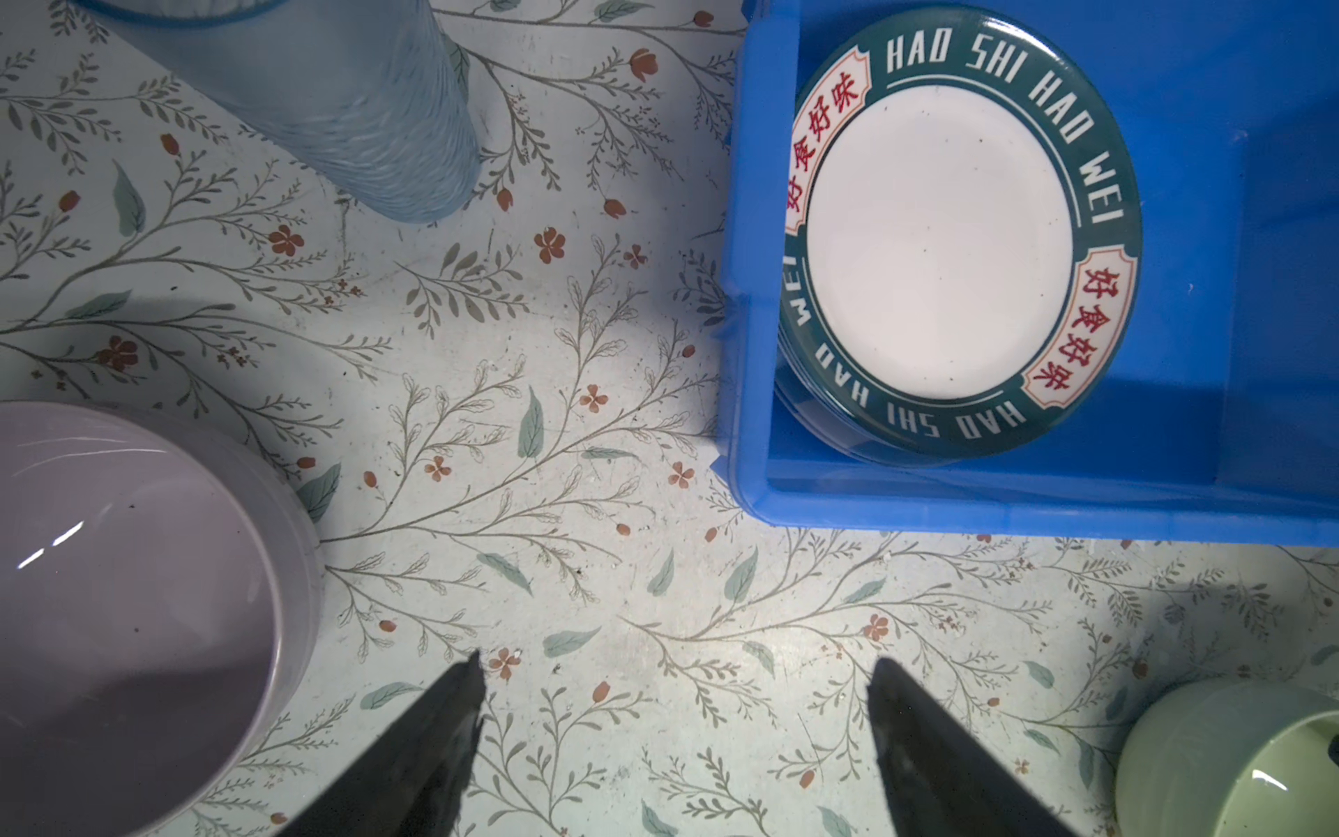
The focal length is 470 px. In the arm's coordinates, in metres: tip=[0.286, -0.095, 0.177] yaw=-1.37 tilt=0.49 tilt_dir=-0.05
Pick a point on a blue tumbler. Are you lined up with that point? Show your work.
Blue tumbler: pixel (348, 109)
Spot straight below the gripper: (625, 520)
Offset right in the image: about -0.090 m
Offset up in the image: about 0.140 m
Image right, in the arm's axes = (cos(yaw), sin(yaw)) = (cos(-1.37), sin(-1.37)) = (0.199, -0.980)
Image up, in the arm's axes = (-sin(yaw), cos(yaw)) = (0.980, 0.199)
Move = offset right * image right + offset up * image up = -0.090 * (0.199, -0.980) + 0.140 * (0.980, 0.199) = (0.119, 0.116) m
Goal = tip + move = (0.286, -0.095) + (0.119, 0.116) = (0.405, 0.021) m
Length of the move = sqrt(0.119^2 + 0.116^2) = 0.166 m
Lined up (within 0.02 m)? 0.166 >= 0.02, so no
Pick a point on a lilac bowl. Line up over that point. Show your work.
Lilac bowl: pixel (130, 593)
Spot straight below the gripper: (625, 520)
Offset right in the image: about -0.238 m
Offset up in the image: about -0.026 m
Image right, in the arm's axes = (cos(yaw), sin(yaw)) = (cos(-1.37), sin(-1.37)) = (0.199, -0.980)
Image up, in the arm's axes = (-sin(yaw), cos(yaw)) = (0.980, 0.199)
Move = offset right * image right + offset up * image up = -0.238 * (0.199, -0.980) + (-0.026) * (0.980, 0.199) = (-0.073, 0.228) m
Goal = tip + move = (0.286, -0.095) + (-0.073, 0.228) = (0.213, 0.133) m
Length of the move = sqrt((-0.073)^2 + 0.228^2) = 0.239 m
Already lined up (within 0.02 m)? 0.239 >= 0.02, so no
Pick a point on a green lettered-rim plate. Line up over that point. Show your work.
Green lettered-rim plate: pixel (941, 239)
Spot straight below the gripper: (625, 520)
Offset right in the image: about 0.160 m
Offset up in the image: about 0.138 m
Image right, in the arm's axes = (cos(yaw), sin(yaw)) = (cos(-1.37), sin(-1.37)) = (0.199, -0.980)
Image up, in the arm's axes = (-sin(yaw), cos(yaw)) = (0.980, 0.199)
Move = offset right * image right + offset up * image up = 0.160 * (0.199, -0.980) + 0.138 * (0.980, 0.199) = (0.167, -0.129) m
Goal = tip + move = (0.286, -0.095) + (0.167, -0.129) = (0.453, -0.224) m
Length of the move = sqrt(0.167^2 + (-0.129)^2) = 0.211 m
Already lined up (within 0.02 m)? 0.211 >= 0.02, so no
